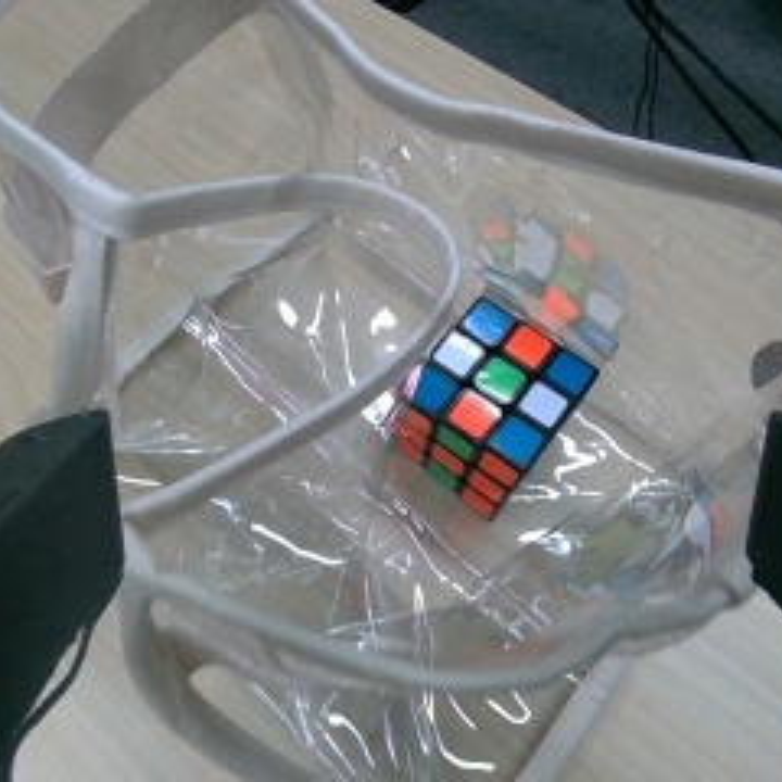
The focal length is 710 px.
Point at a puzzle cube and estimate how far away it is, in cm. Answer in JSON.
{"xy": [500, 386], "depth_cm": 26.9}
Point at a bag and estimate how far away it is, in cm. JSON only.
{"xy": [379, 229], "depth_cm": 38.2}
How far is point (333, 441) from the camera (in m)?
0.32
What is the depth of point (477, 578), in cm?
28.9
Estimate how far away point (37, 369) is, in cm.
33.6
